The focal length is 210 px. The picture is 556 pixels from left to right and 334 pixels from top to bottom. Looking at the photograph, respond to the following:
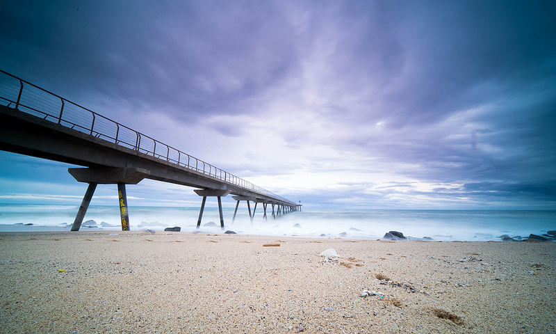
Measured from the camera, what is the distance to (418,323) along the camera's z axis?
6.19ft

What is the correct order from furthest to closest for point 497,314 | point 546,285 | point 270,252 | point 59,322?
point 270,252 > point 546,285 > point 497,314 > point 59,322

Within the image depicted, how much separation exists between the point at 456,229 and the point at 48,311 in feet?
103

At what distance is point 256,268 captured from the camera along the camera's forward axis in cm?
361

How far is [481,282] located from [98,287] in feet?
17.3

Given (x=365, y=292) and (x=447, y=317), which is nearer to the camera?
(x=447, y=317)

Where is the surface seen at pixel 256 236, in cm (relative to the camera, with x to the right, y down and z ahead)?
(-122, 397, 1201)

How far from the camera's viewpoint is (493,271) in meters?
3.82

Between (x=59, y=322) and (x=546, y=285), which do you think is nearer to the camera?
(x=59, y=322)

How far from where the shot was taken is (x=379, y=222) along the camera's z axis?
3466cm

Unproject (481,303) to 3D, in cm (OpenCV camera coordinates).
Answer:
(232, 155, 238)

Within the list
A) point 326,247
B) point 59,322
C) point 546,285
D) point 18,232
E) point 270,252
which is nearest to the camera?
point 59,322

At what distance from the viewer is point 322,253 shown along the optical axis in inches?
193

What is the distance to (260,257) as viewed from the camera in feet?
14.9

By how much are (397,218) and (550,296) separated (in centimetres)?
4619

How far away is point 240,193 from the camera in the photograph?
29219 millimetres

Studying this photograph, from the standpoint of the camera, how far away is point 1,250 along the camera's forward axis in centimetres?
445

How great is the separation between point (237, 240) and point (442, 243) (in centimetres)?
824

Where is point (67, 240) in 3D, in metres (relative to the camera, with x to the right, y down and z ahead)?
(-6.63, 2.30, 6.57)

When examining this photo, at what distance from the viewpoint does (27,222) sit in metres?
25.0

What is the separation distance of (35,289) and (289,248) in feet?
15.5

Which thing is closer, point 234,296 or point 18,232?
point 234,296

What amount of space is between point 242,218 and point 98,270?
47230 mm
